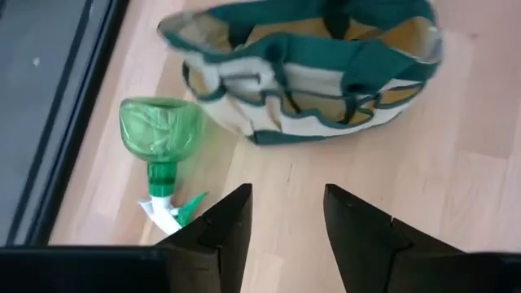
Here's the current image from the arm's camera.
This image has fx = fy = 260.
> Which way should the end effector shift to line up with the green spray bottle at column 159, row 142, left or right? Format: JSON
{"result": "left"}
